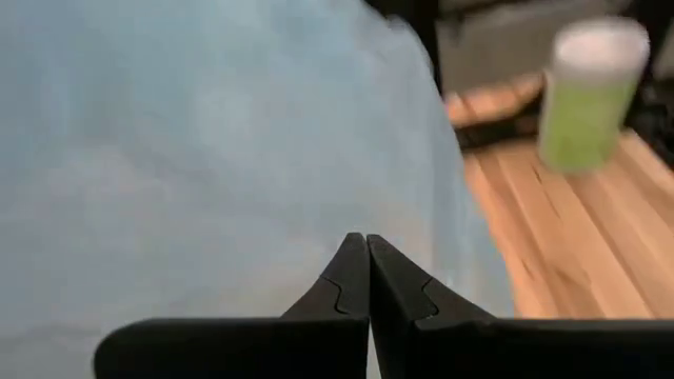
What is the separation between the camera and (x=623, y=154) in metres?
0.584

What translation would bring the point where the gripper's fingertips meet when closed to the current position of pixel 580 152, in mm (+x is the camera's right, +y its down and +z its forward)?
(375, -84, 430)

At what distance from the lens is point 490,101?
75.3 cm

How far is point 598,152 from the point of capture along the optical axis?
0.540 meters

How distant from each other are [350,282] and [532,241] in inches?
21.86

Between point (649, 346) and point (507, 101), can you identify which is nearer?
point (649, 346)

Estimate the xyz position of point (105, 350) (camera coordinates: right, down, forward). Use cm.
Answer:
(-2.4, 1.6, 3.4)

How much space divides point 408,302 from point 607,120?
0.588 metres

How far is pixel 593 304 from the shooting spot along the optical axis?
455 millimetres

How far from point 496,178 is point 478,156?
67mm

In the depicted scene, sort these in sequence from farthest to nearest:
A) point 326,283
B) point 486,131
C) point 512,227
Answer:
point 486,131, point 512,227, point 326,283

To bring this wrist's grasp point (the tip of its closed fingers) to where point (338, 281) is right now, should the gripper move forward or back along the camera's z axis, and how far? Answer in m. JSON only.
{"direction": "back", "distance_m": 0.038}

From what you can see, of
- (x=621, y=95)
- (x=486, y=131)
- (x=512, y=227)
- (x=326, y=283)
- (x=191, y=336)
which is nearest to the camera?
(x=191, y=336)

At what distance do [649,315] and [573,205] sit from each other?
7.17 inches

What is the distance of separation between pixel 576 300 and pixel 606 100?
0.280m

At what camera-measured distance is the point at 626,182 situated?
55.0 centimetres

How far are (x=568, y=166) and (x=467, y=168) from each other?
16.6 cm

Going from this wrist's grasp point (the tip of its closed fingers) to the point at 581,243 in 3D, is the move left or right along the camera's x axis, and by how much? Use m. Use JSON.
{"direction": "right", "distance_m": 0.356}

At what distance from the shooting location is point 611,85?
448 millimetres

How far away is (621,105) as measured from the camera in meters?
0.483

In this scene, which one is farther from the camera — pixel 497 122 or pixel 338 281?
pixel 497 122

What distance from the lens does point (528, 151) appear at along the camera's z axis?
647 mm

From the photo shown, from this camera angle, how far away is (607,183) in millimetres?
558

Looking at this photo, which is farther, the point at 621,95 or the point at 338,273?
the point at 621,95

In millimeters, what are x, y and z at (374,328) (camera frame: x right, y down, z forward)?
(9, 36, 89)

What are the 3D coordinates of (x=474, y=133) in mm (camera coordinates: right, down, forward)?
(276, -122, 696)

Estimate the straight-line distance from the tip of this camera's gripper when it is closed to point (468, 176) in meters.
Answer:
0.594
